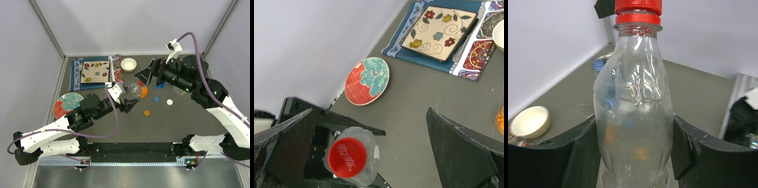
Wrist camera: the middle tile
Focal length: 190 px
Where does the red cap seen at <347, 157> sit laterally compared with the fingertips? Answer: 1.8cm to the left
